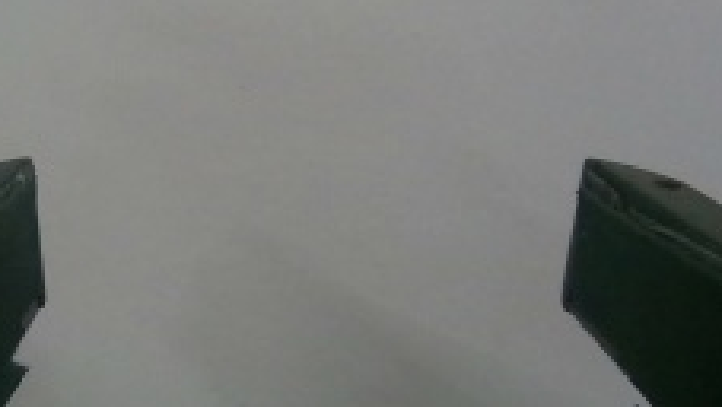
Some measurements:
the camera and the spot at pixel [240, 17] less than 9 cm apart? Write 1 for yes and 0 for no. 0
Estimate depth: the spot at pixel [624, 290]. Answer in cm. 9.2
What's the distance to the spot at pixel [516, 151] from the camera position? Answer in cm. 16.3
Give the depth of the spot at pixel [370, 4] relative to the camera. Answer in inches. 7.0
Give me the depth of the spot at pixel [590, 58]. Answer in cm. 18.0
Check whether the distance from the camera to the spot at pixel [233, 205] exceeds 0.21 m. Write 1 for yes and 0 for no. 0
